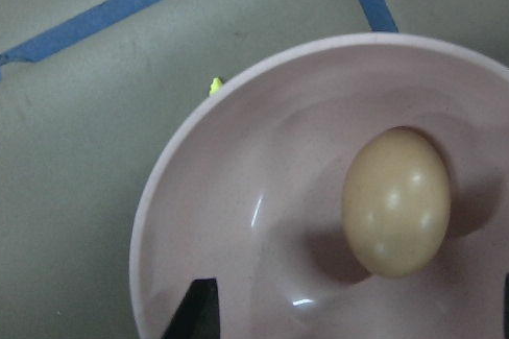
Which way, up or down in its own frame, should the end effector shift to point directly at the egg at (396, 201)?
It's up in the gripper's frame.

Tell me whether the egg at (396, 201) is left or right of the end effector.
From what I can see, right.

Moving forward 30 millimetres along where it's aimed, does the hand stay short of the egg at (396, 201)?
nope

